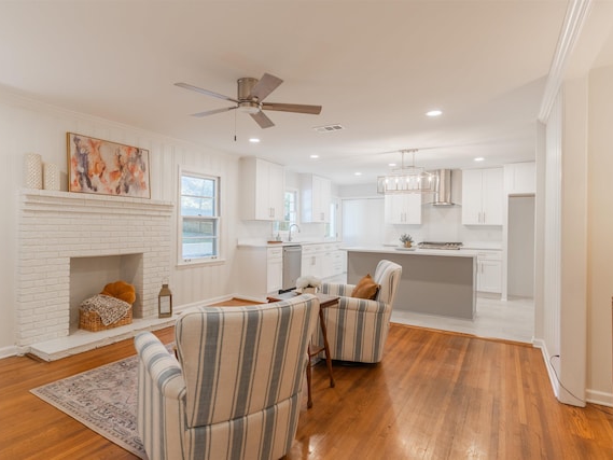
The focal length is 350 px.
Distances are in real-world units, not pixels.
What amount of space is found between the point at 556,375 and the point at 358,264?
127 inches

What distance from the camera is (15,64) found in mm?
2680

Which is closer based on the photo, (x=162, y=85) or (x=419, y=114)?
(x=162, y=85)

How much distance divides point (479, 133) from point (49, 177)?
505cm

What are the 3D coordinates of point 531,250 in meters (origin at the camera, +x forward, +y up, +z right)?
(6.77, -0.39, 4.29)

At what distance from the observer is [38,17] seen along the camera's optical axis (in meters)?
2.07

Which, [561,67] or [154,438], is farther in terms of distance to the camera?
[561,67]

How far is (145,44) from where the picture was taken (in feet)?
7.77

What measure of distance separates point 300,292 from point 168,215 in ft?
8.69

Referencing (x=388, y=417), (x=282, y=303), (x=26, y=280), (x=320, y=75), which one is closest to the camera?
(x=282, y=303)

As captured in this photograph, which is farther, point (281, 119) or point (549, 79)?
point (281, 119)

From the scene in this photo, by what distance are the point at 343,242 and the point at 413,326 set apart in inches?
205

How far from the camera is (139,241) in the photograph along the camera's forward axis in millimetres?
4422

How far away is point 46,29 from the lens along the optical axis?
7.21ft

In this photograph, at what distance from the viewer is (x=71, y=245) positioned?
3744mm

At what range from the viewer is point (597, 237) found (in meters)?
2.63

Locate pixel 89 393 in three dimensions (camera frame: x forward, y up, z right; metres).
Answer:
(2.64, -1.26, -1.66)

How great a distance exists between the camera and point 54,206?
3.57m

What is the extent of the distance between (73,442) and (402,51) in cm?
329

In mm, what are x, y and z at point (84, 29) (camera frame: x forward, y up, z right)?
(2197, 1281, -1421)

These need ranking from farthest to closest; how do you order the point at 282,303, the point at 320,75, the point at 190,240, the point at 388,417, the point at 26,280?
the point at 190,240
the point at 26,280
the point at 320,75
the point at 388,417
the point at 282,303

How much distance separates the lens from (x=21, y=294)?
3.36 metres

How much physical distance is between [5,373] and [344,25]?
12.8 feet
